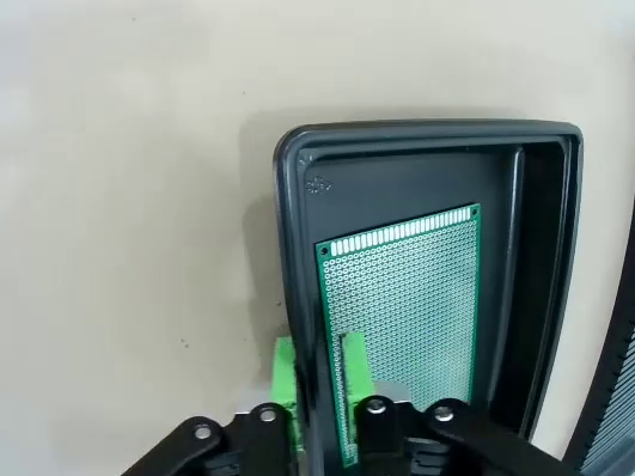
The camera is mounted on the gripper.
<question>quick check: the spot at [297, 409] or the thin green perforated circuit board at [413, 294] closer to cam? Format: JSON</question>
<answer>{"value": "spot at [297, 409]"}</answer>
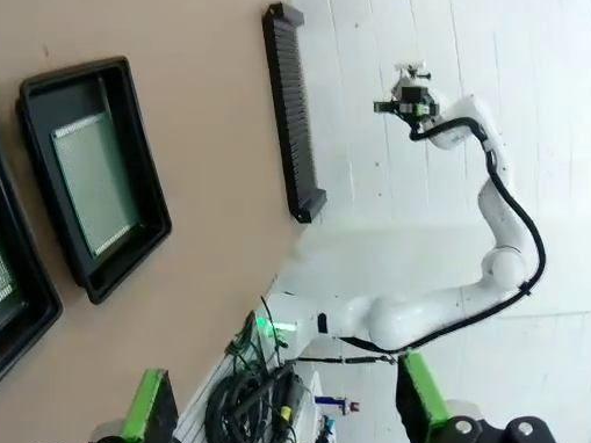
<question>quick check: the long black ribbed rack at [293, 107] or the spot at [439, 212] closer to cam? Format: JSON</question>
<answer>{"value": "long black ribbed rack at [293, 107]"}</answer>
